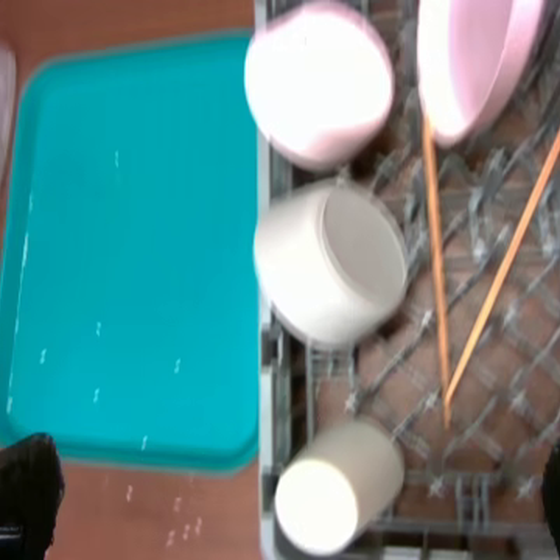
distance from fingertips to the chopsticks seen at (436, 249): 33.7 cm
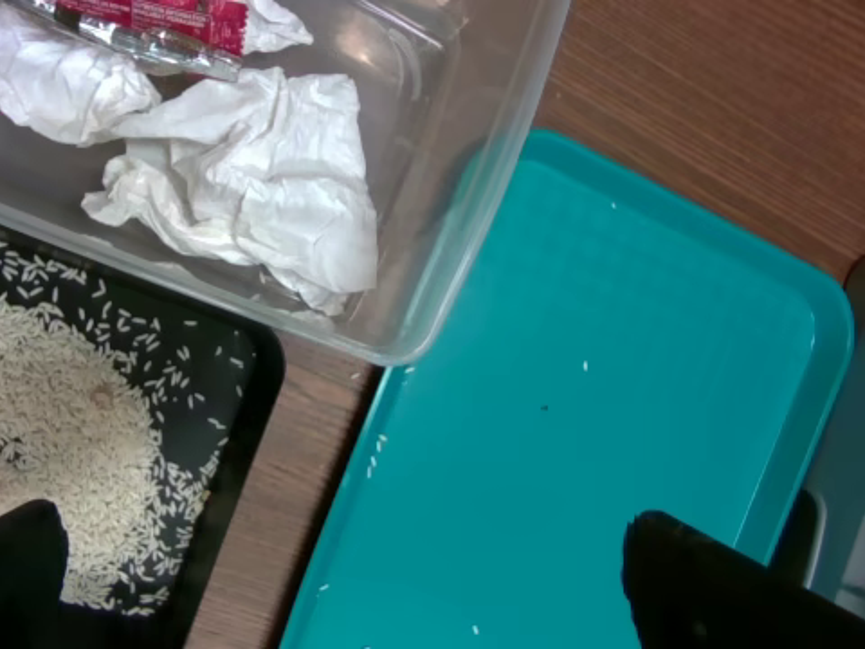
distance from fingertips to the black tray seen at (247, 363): 22.5 cm
